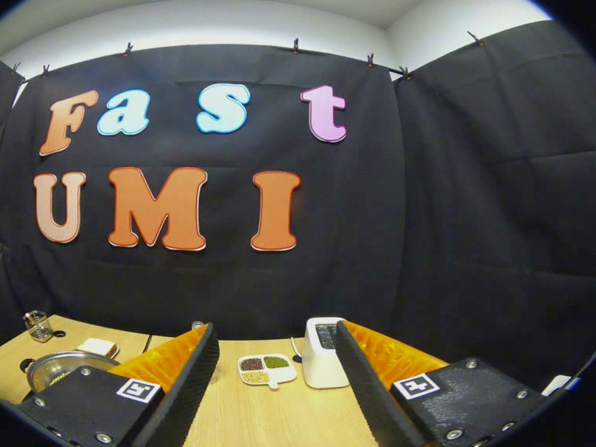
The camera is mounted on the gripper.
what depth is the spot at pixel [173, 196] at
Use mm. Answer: It's about 735 mm away.
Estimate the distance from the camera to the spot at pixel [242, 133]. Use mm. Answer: Approximately 823 mm.
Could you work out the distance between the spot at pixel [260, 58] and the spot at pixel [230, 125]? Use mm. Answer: Around 412 mm.
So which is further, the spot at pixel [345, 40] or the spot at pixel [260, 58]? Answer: The spot at pixel [345, 40] is deeper.
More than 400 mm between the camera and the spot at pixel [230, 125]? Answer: yes
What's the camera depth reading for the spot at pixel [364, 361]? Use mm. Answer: Roughly 96 mm from the viewpoint.
